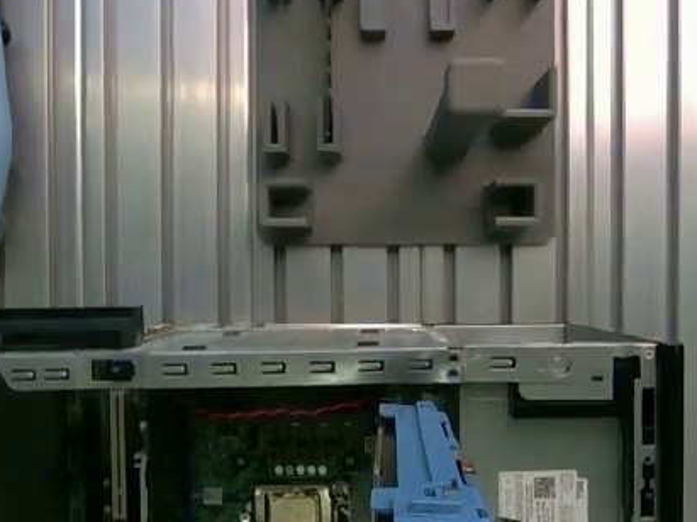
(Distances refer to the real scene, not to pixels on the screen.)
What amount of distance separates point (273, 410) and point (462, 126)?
0.226 meters

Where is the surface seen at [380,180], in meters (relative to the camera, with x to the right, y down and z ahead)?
(0.022, -0.055, 0.464)

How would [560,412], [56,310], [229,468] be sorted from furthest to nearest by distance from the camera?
[229,468] → [56,310] → [560,412]

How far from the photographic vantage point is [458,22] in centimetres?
46.4

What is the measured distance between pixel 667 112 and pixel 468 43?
0.491ft

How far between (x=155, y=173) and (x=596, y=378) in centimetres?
32.7

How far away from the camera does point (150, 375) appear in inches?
11.92

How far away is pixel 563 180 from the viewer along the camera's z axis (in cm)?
46.9

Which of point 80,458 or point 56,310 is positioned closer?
point 56,310

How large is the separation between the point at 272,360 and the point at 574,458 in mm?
150

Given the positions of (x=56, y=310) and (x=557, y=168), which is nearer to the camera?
(x=56, y=310)

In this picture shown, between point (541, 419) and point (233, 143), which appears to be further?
point (233, 143)

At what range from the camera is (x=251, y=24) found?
0.479 m

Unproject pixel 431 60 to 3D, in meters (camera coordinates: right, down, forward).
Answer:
(0.057, -0.137, 0.464)

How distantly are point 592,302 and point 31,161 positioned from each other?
40.6 cm

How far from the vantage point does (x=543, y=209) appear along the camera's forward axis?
1.518 ft

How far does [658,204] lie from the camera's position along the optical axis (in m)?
0.465

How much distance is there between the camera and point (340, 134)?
1.474ft

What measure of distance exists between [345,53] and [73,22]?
0.628 feet

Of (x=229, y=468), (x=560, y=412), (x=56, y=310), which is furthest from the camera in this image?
(x=229, y=468)

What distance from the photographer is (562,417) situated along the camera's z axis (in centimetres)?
30.9

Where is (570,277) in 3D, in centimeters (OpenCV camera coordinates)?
(15.6, 1.1, 46.4)

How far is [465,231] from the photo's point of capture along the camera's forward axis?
46.4 centimetres
